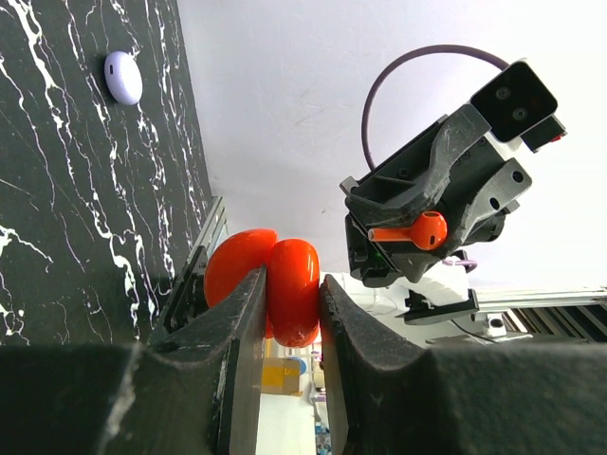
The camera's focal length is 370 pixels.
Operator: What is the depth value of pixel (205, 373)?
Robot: Roughly 52 mm from the viewpoint.
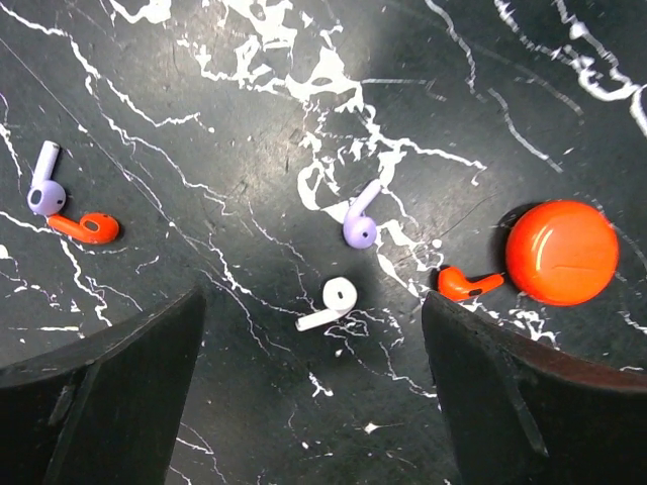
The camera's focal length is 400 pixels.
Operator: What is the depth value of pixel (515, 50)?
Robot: Roughly 188 mm from the viewpoint.
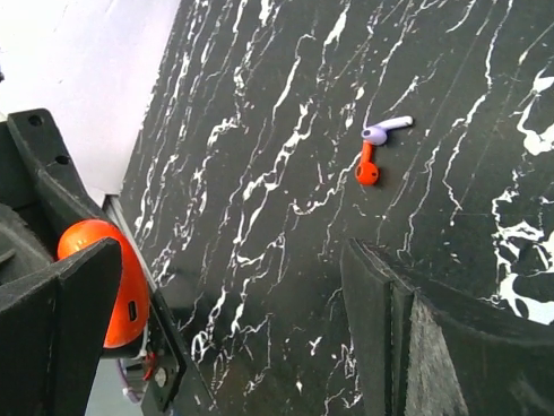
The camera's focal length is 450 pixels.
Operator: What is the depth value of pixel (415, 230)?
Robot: Roughly 272 mm from the viewpoint.
